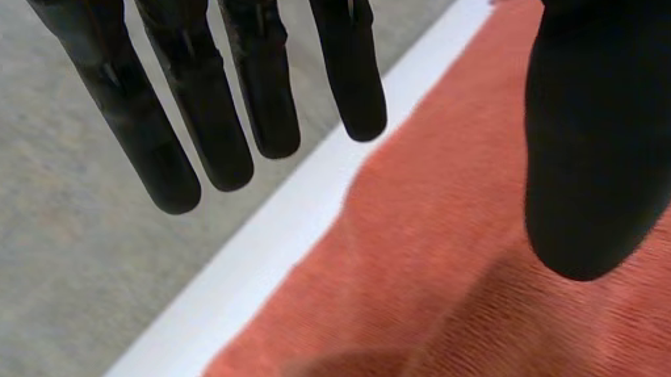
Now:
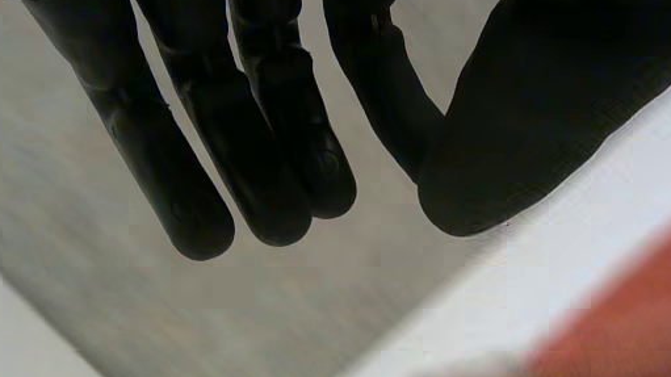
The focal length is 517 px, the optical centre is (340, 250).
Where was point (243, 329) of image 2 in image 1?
[6, 296]
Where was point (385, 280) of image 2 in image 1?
[174, 220]
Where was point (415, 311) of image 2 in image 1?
[216, 252]
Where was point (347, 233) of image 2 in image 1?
[118, 169]
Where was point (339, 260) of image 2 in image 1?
[114, 202]
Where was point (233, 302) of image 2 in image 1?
out of view
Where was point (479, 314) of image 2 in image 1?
[271, 241]
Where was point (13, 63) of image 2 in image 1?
out of view
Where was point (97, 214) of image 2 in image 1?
out of view
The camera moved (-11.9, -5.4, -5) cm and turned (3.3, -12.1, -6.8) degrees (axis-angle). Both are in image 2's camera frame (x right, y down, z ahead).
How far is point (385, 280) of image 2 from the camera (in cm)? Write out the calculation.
In image 1: (174, 220)
Lens distortion: small
Corrected for the turn = (174, 220) rotated by (-3.3, 12.1, 6.8) degrees = (291, 238)
Disparity in x = 291 - 385 = -94 px
Pixels from centre = 291 - 340 = -49 px
Depth = (focal length * move right - pixels from centre * move ahead) / disparity = (517 * (-11.9) - (-49) * (-5)) / (-94) = (-6152.3 - 245) / (-94) = -6397.3 / (-94) = 68.1 cm
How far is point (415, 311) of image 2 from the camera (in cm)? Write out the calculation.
In image 1: (216, 252)
Lens distortion: small
Corrected for the turn = (216, 252) rotated by (-3.3, 12.1, 6.8) degrees = (326, 273)
Disparity in x = 326 - 415 = -89 px
Pixels from centre = 326 - 340 = -14 px
Depth = (focal length * move right - pixels from centre * move ahead) / disparity = (517 * (-11.9) - (-14) * (-5)) / (-89) = (-6152.3 - 70) / (-89) = -6222.3 / (-89) = 69.9 cm
